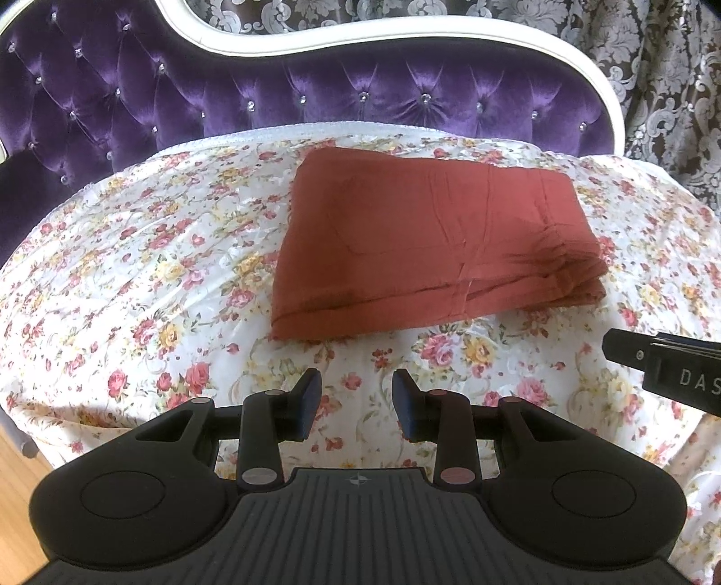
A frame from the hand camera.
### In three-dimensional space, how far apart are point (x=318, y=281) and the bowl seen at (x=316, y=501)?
Not visible

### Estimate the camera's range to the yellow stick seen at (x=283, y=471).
Not in frame

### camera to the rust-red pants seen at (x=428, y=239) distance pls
28.8 cm

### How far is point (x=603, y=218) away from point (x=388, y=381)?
36.8 cm

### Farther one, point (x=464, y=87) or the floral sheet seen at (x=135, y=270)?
Point (x=464, y=87)

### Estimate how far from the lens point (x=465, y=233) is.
28.9 cm

